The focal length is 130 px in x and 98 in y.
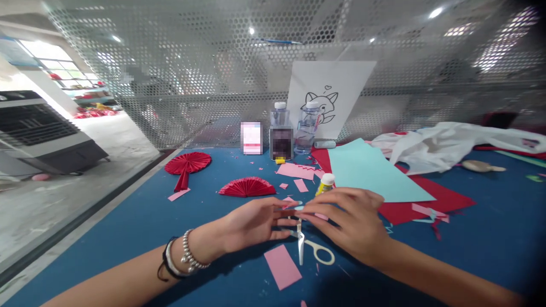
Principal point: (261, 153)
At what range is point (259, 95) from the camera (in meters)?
0.429

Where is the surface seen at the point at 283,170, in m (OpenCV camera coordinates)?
(0.070, 0.071, 0.424)

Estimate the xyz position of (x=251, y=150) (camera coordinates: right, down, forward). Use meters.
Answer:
(-0.042, -0.017, 0.530)

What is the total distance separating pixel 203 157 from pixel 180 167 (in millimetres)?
88

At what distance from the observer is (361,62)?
342mm

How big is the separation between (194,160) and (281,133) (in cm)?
32.9

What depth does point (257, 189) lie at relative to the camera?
337mm

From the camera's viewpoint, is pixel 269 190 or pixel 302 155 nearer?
pixel 269 190

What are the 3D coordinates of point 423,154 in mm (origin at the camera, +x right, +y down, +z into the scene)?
(486, 4, 400)

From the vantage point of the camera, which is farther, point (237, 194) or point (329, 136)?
point (329, 136)

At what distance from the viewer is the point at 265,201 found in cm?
19.9

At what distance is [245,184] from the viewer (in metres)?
0.355

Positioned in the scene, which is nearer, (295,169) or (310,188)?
(310,188)

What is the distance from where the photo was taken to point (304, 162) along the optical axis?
0.459 metres

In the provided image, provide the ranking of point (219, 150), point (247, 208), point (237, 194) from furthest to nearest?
point (219, 150) → point (237, 194) → point (247, 208)

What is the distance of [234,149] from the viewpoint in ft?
1.869

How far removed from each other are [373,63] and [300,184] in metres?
0.456

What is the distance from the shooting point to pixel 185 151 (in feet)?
1.885

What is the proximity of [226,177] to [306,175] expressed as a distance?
0.239 m

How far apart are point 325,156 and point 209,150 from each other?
0.464 m

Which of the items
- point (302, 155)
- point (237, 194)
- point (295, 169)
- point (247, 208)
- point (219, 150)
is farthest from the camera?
point (219, 150)

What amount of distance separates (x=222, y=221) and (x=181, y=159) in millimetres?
396

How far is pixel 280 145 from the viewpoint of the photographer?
1.427 feet
